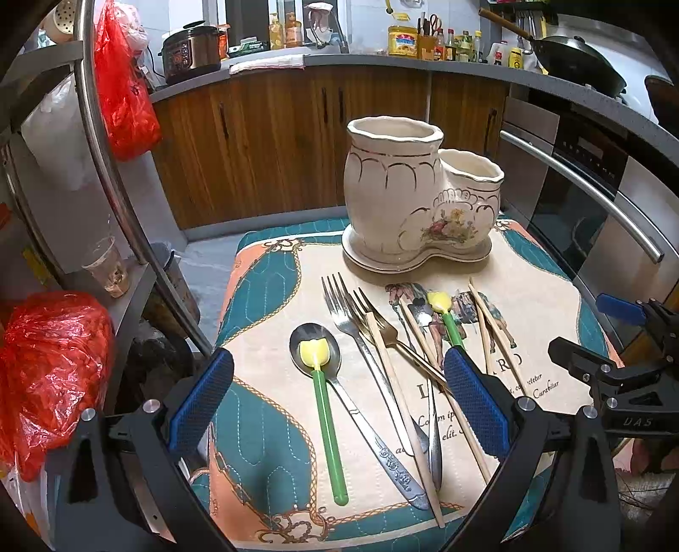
How far away from the viewer does the spot at (220, 448) sit?
A) 15 cm
B) 10 cm
C) 6 cm
D) 4 cm

A)

Is the spot at (282, 88) more remote from the camera than the spot at (493, 94)?
A) Yes
B) No

A)

depth check: the spot at (511, 154) vs the spot at (296, 263), which is farther
A) the spot at (511, 154)
B) the spot at (296, 263)

A)

Can you tell how far the spot at (237, 419) is from the camera?
A) 78 cm
B) 17 cm
C) 36 cm
D) 8 cm

B)

